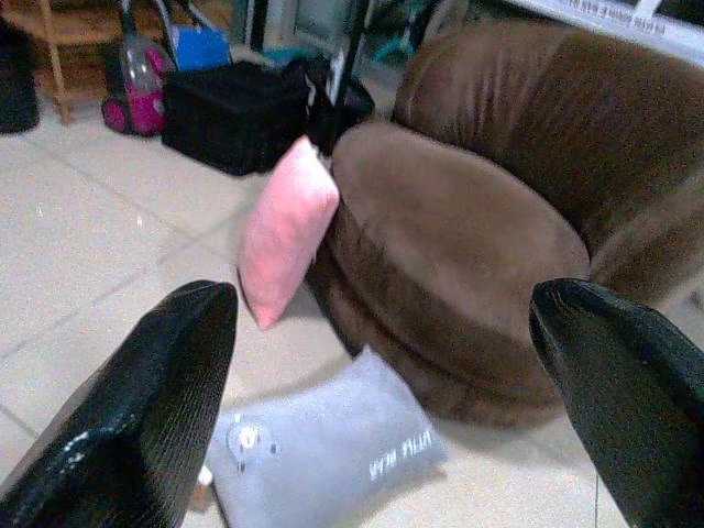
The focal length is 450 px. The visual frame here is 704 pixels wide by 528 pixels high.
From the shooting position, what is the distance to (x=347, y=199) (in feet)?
2.942

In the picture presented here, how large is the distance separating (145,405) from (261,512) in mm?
696

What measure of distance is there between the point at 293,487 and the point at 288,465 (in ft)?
0.103

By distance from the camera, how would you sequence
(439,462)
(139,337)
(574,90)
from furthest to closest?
(574,90)
(439,462)
(139,337)

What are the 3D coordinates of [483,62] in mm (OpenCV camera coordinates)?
(323, -480, 1092)

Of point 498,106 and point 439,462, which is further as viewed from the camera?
point 498,106

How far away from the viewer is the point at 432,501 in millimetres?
839

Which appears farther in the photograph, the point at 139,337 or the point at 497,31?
the point at 497,31

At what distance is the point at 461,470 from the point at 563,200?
0.630 m

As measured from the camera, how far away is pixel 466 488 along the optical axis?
0.872 metres

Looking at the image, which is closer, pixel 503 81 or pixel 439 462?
pixel 439 462

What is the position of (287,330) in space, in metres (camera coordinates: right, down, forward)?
(-0.149, 0.168, 1.052)

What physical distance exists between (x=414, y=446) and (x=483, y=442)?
9.61 inches

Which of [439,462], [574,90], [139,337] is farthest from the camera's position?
[574,90]

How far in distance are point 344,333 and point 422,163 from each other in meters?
0.414

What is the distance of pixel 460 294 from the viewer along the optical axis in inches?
29.67

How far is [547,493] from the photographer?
903mm

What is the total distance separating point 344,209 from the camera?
89.5 centimetres

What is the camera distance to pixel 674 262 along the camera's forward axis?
69.0cm

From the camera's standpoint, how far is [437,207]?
0.856 m

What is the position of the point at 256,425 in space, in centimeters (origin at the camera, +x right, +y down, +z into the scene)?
(-15.2, 26.8, 72.1)

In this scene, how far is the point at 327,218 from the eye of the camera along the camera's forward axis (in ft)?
2.986

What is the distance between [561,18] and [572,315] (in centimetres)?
133.1
